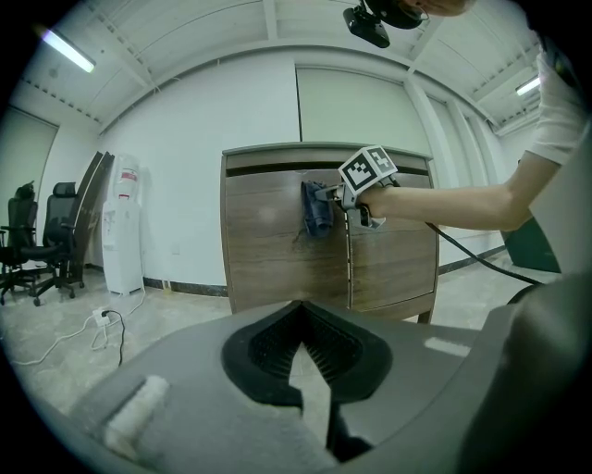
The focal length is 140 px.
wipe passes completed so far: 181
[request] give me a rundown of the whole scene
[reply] It's a fisheye view of a white-walled room with a wooden cabinet in the middle and an arm reaching in from the right, with a marker cube and a dark blue cloth at the hand end. Office chairs and a white water dispenser stand on the left, with cables on the floor. The gripper fills the bottom of the frame.
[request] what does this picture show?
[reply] A wide-angle gripper view of someone's arm holding a device with a dark blue cloth against the front of a wooden cabinet.
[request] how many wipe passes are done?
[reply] 181 wipe passes are done so far.
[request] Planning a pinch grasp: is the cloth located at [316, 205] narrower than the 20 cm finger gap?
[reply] Yes.
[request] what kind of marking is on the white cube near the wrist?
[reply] It has black and white square fiducial-style patterns on its faces.
